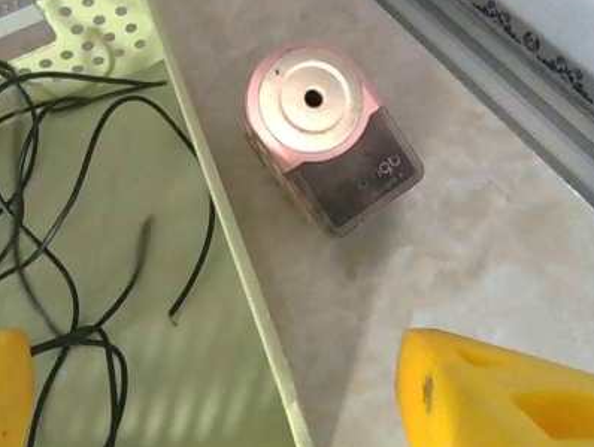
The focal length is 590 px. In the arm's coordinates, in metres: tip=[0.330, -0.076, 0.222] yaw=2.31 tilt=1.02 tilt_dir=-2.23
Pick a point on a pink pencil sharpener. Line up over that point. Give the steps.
Pink pencil sharpener: pixel (330, 138)
Going straight down, the gripper lands at: (311, 428)
Gap right in the image ≈ 0.018 m
Gap up in the image ≈ 0.116 m
Image right, in the arm's axes = (cos(yaw), sin(yaw)) = (cos(2.31), sin(2.31)) = (-0.674, 0.739)
Image up, in the arm's axes = (-sin(yaw), cos(yaw)) = (-0.739, -0.674)
Move = gap right · image right + gap up · image up = 0.018 · (-0.674, 0.739) + 0.116 · (-0.739, -0.674) = (-0.098, -0.065) m
Target = tip + move = (0.330, -0.076) + (-0.098, -0.065) = (0.232, -0.141) m
Distance to move = √((-0.098)² + (-0.065)²) = 0.118 m
Lined up before the move (within 0.02 m)? 0.118 ≥ 0.02, so no
